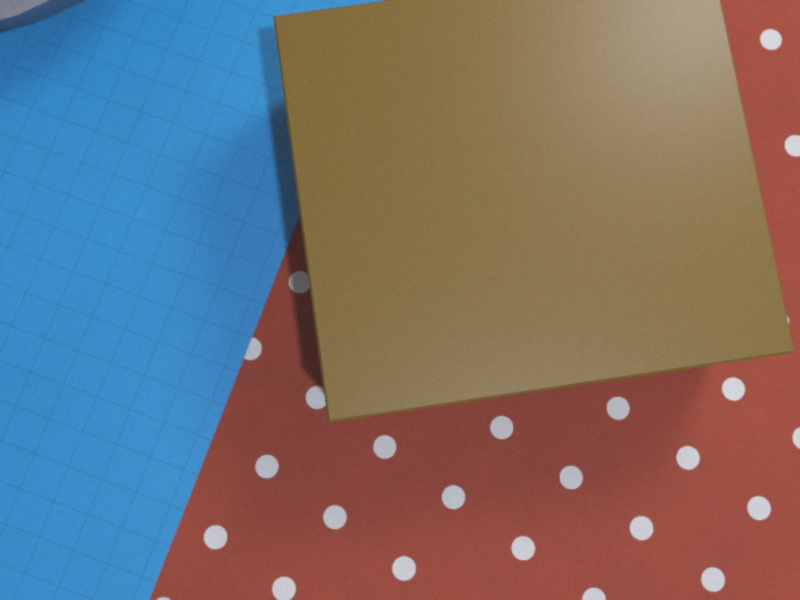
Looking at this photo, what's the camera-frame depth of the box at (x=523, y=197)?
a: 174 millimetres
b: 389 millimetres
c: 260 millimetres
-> c
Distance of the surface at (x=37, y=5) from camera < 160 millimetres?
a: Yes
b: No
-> b
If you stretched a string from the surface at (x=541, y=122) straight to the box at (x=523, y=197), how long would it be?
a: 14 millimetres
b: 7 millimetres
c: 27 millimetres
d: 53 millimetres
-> c
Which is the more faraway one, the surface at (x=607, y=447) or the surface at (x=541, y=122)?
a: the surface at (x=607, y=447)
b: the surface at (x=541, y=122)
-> a
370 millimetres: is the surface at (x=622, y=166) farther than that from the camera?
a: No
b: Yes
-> a
